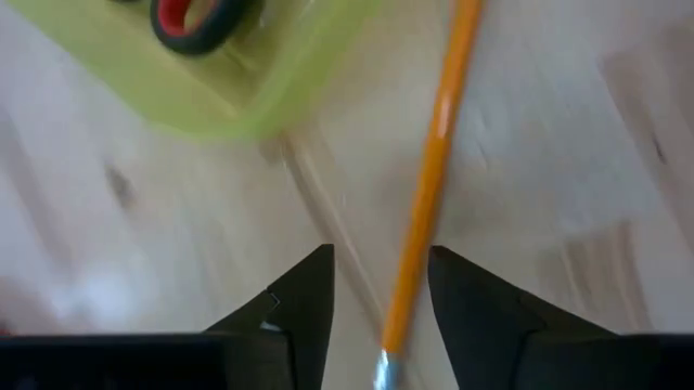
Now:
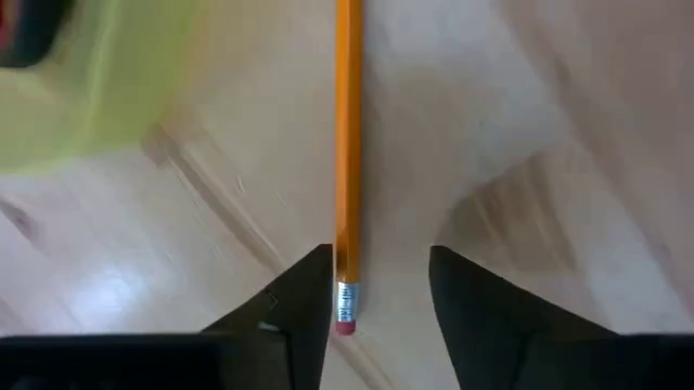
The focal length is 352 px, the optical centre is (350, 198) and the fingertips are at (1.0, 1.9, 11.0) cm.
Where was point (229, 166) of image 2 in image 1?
[338, 178]
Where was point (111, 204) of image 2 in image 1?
[213, 191]
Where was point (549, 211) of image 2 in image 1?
[631, 272]
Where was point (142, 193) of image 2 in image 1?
[248, 186]
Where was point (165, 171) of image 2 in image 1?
[276, 170]
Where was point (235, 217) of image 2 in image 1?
[332, 230]
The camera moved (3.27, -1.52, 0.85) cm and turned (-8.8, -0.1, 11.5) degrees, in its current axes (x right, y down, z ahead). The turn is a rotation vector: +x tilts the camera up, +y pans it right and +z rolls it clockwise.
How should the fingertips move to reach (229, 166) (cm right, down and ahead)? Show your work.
Match in image 1: (338, 178)
Lens distortion: small
With the camera's turn undone = (338, 178) rotated by (8.8, 0.1, -11.5) degrees = (329, 126)
Disparity in x = 329 − 229 = 100 px
Pixels from centre = 329 − 350 = -21 px
Depth = (focal length × move right − pixels from centre × move ahead) ÷ disparity = (352 × 3.27 − (-21) × 0.85) ÷ 100 = (1151.04 − (-17.85)) ÷ 100 = 1168.89 ÷ 100 = 11.7 cm
Right of the camera = (x − centre x) × depth ÷ focal length = (229 − 350) × 11.7 ÷ 352 = -4.0 cm
Down from the camera = (y − centre y) × depth ÷ focal length = (166 − 198) × 11.7 ÷ 352 = -1.1 cm
From the fingertips = (right, down, depth) − fingertips = (-4.0, -1.1, 11.7) − (1.0, 1.9, 11.0) = (-5.0, -3.0, 0.7) cm
Between the fingers? no
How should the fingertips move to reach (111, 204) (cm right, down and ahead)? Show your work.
Match in image 1: (213, 191)
Lens distortion: small
With the camera's turn undone = (213, 191) rotated by (8.8, 0.1, -11.5) degrees = (208, 165)
Disparity in x = 208 − 111 = 97 px
Pixels from centre = 208 − 350 = -142 px
Depth = (focal length × move right − pixels from centre × move ahead) ÷ disparity = (352 × 3.27 − (-142) × 0.85) ÷ 97 = (1151.04 − (-120.7)) ÷ 97 = 1271.74 ÷ 97 = 13.1 cm
Right of the camera = (x − centre x) × depth ÷ focal length = (111 − 350) × 13.1 ÷ 352 = -8.9 cm
Down from the camera = (y − centre y) × depth ÷ focal length = (204 − 198) × 13.1 ÷ 352 = 0.2 cm
From the fingertips = (right, down, depth) − fingertips = (-8.9, 0.2, 13.1) − (1.0, 1.9, 11.0) = (-9.9, -1.7, 2.1) cm
Between the fingers? no
